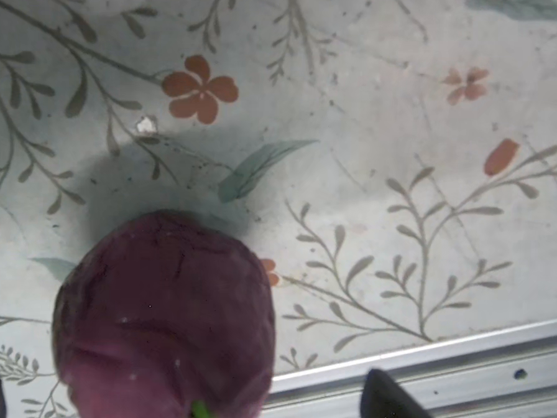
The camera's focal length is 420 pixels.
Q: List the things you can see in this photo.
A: A round dark purple object, a pale surface with a floral pattern, a metal strip with a groove, a small bright green bit and a blurry dark shape at the bottom edge.
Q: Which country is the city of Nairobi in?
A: Nairobi is in Kenya.
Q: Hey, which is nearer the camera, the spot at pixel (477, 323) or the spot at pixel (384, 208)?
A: The spot at pixel (384, 208)
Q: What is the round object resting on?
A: The flower-patterned surface
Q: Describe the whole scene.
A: A round, dark purple object that looks like a fruit or vegetable sits on a pale surface printed with leafy stems and orange-red flowers. A metal strip runs along the lower right, and a blurry dark shape shows at the bottom edge. The light is soft, and a shadow falls beside the round object.
